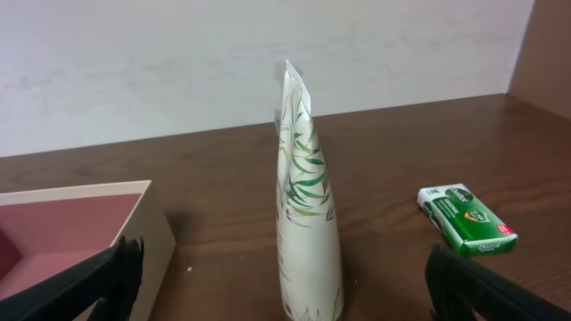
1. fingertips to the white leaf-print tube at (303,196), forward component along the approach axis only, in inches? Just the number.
2.8
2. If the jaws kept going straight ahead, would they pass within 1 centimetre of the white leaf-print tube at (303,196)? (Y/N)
N.
